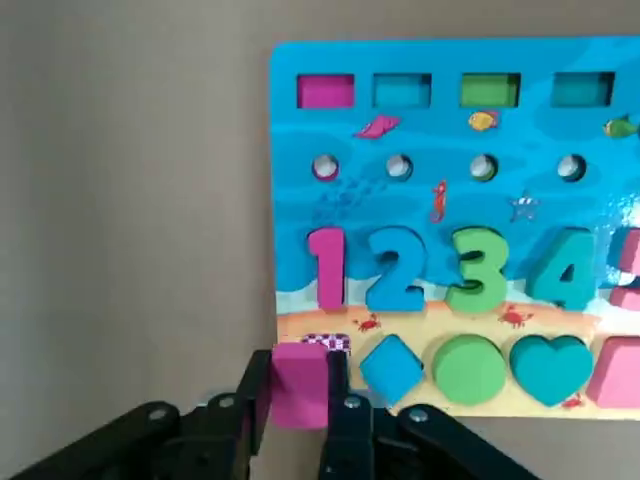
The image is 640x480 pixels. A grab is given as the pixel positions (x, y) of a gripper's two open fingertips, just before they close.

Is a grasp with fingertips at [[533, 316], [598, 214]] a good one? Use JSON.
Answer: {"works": true}

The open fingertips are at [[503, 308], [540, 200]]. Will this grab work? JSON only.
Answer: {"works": false, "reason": "slips"}

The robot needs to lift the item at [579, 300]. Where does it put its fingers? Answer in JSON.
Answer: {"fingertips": [[528, 250], [604, 298]]}

